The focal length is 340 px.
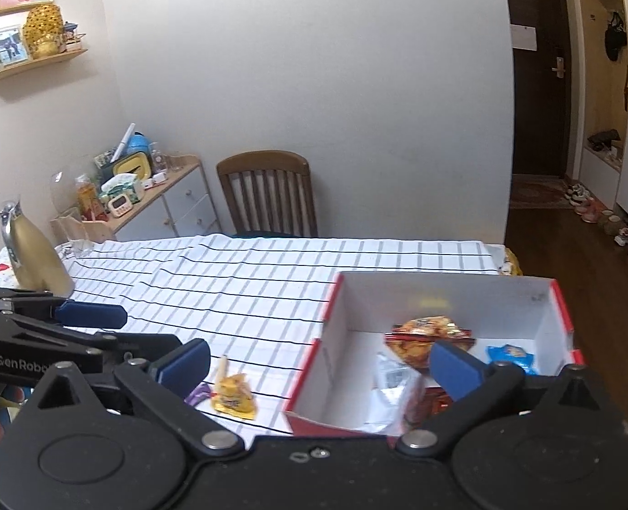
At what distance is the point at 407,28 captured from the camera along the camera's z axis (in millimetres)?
936

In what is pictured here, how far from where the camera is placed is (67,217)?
2.828 feet

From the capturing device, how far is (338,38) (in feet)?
3.312

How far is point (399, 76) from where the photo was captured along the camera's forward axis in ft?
3.419

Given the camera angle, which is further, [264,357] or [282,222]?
[282,222]

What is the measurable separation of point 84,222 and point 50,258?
0.897 ft

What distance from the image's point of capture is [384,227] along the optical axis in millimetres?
1392

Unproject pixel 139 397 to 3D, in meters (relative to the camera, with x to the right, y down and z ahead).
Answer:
(-0.041, 0.033, 0.066)

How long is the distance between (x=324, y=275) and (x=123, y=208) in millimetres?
797

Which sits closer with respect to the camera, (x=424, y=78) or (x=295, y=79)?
(x=424, y=78)

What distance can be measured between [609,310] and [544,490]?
1.859 m

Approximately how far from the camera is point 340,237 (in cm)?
146.2

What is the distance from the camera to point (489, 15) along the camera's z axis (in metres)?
0.829

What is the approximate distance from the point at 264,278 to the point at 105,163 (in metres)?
1.020

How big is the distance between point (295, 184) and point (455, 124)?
2.117ft

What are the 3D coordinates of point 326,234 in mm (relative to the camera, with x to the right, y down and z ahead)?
(55, -90, 1470)

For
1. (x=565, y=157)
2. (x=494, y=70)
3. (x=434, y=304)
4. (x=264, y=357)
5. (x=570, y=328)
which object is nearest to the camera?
(x=570, y=328)

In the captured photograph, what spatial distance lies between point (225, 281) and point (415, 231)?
954 millimetres

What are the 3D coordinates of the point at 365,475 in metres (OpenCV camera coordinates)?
(0.008, 0.036, 0.047)

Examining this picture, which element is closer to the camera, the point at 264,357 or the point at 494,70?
the point at 264,357

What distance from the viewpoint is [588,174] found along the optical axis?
2.034m

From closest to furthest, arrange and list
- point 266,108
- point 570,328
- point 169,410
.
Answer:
1. point 169,410
2. point 570,328
3. point 266,108

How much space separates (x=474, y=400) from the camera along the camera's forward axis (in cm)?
6.7
